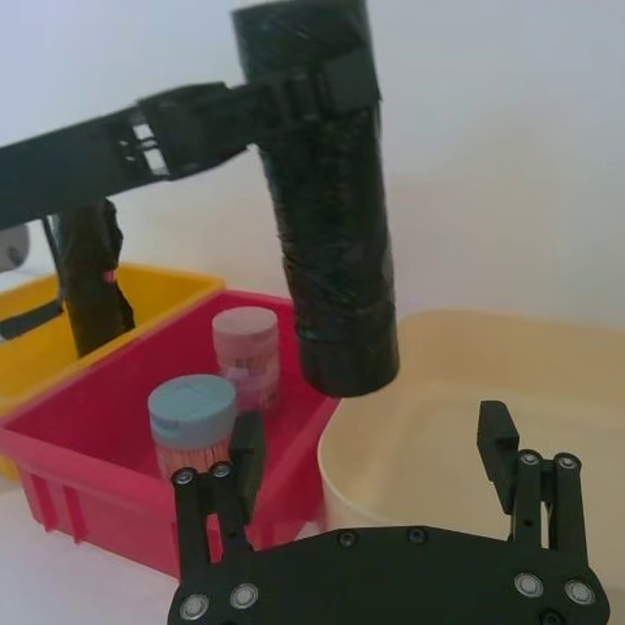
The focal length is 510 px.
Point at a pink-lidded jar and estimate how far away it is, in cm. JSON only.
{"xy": [245, 331], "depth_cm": 37.7}
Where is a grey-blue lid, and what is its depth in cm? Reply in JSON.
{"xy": [190, 406], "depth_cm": 28.8}
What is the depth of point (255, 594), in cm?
10.0
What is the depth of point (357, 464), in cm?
35.1
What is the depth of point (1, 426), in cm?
28.7
